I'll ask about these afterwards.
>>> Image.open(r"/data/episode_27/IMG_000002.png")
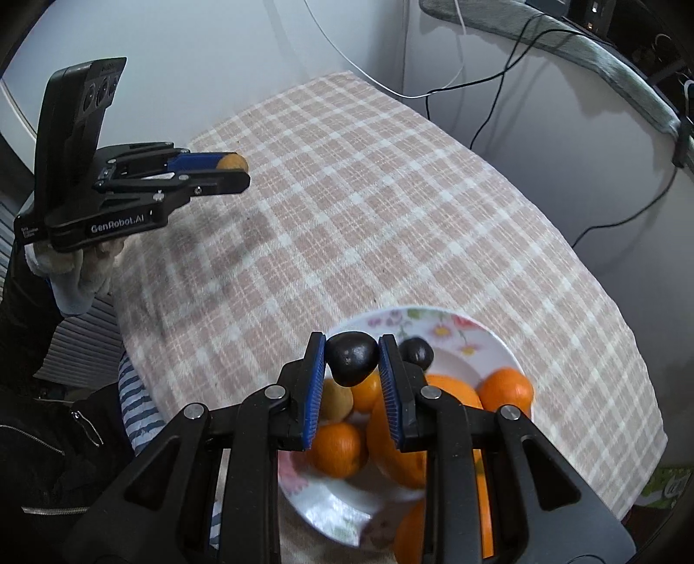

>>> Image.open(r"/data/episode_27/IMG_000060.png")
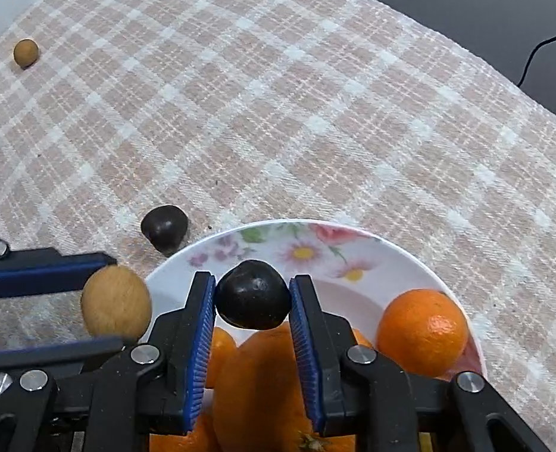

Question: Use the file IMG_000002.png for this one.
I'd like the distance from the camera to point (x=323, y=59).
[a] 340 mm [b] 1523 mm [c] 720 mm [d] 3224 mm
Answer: a

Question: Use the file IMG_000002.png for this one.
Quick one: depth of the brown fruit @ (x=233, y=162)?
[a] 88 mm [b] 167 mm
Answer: b

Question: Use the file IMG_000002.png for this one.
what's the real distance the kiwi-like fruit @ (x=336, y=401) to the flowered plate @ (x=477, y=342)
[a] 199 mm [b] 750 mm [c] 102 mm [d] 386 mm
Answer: c

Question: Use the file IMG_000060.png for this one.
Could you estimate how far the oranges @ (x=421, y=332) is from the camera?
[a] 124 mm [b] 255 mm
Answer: a

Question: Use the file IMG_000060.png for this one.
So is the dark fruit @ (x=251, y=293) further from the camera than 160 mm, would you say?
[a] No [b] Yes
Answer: a

